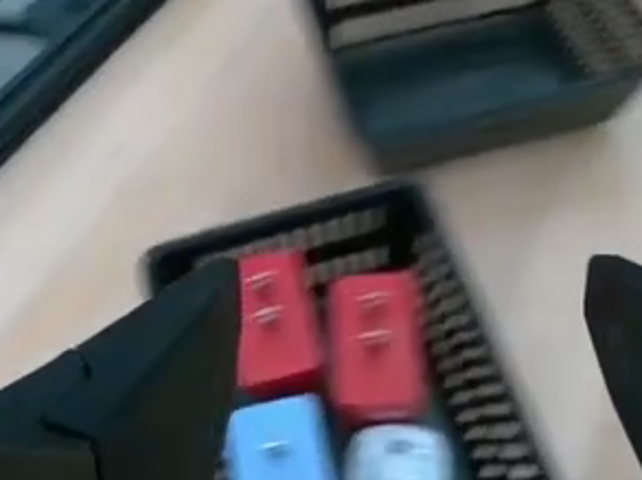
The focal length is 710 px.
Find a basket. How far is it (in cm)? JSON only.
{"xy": [494, 42], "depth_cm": 39.0}
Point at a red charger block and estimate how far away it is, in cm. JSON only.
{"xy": [279, 349], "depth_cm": 23.5}
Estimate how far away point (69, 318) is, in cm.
30.7
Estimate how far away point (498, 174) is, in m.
0.342
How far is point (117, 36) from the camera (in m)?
0.399
